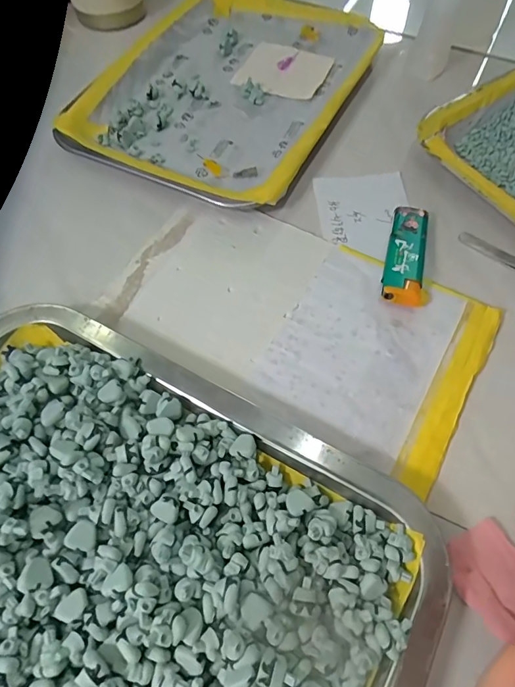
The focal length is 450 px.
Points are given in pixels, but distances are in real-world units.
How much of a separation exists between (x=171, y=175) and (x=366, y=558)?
26.3 cm

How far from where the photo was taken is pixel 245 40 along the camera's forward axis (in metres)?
0.42

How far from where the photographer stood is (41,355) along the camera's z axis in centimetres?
23.1

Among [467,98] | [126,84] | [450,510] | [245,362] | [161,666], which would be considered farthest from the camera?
[126,84]

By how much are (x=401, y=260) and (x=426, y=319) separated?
0.04 meters

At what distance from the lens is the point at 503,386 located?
0.25 meters

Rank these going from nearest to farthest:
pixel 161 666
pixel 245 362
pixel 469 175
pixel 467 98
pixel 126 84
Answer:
pixel 161 666 < pixel 245 362 < pixel 469 175 < pixel 467 98 < pixel 126 84

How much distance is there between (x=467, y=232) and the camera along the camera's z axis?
29.9 centimetres

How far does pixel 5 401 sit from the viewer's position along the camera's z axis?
222 mm

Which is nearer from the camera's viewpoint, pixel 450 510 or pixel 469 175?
pixel 450 510

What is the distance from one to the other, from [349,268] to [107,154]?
0.19 m

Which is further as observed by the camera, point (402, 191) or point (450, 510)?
point (402, 191)

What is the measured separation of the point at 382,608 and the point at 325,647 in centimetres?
2.8

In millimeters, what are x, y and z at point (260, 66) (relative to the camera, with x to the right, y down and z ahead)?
(3, -243, 394)

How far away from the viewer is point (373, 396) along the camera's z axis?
0.24 meters

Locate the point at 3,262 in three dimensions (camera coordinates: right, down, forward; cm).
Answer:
(-16.8, -5.4, 29.9)

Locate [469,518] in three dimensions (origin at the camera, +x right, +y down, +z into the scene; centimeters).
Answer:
(10.2, 8.4, 21.2)

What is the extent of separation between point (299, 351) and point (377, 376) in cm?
4.5

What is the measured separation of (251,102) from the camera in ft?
1.21

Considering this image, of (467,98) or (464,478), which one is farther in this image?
(467,98)

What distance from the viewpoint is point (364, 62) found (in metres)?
0.37

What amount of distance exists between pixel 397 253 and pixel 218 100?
21.3 centimetres

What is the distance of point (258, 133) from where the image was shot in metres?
0.35
